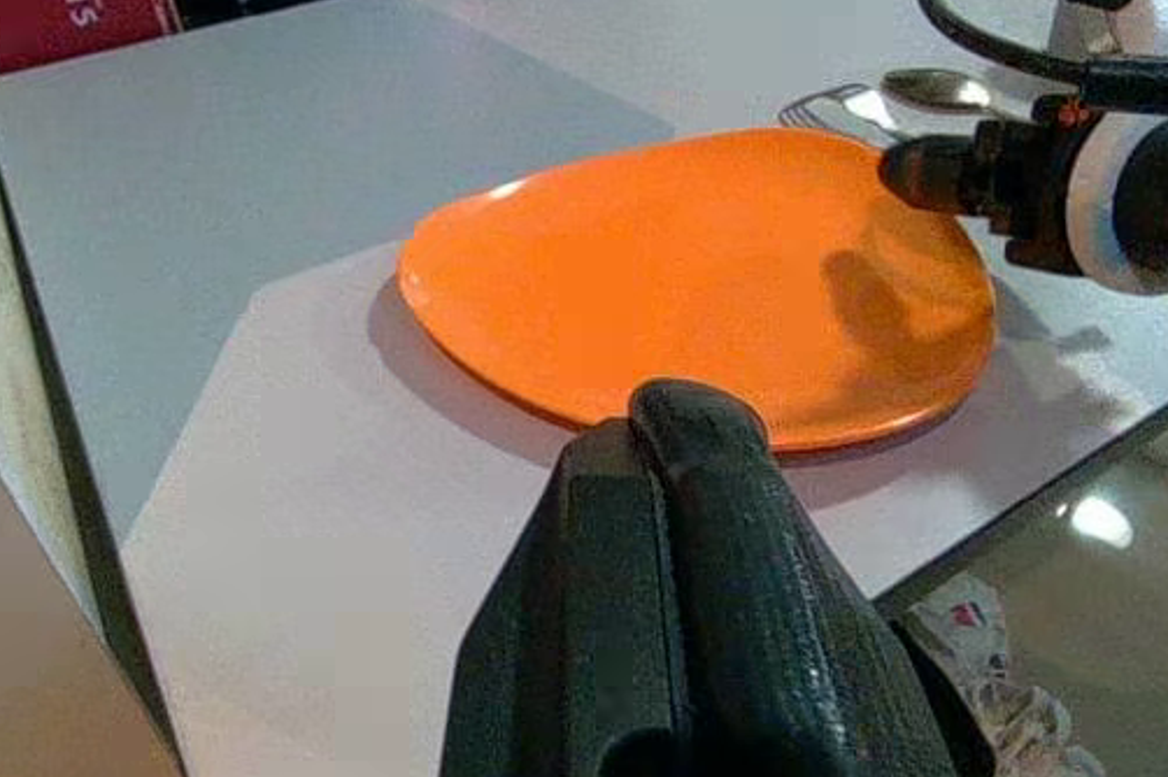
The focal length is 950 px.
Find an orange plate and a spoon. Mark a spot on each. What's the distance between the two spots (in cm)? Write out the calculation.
Orange plate: pixel (748, 264), depth ≈ 38.7 cm
Spoon: pixel (934, 89), depth ≈ 52.6 cm
Difference in the image plane ≈ 17.0 cm
Depth difference = 52.6 - 38.7 = 13.9 cm
Total distance = √(difference in the image plane² + depth difference²) = √(17.0² + 13.9²) = 22.0 cm
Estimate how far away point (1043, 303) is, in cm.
35.5
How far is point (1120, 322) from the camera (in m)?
0.343
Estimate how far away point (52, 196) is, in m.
0.512
